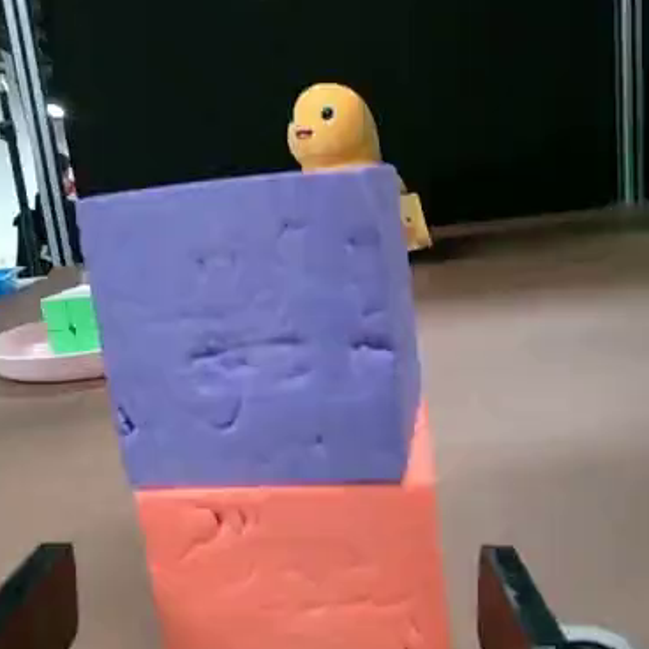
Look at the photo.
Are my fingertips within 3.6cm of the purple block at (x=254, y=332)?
no
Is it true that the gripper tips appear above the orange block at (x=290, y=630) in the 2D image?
yes
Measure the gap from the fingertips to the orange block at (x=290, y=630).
1.7cm
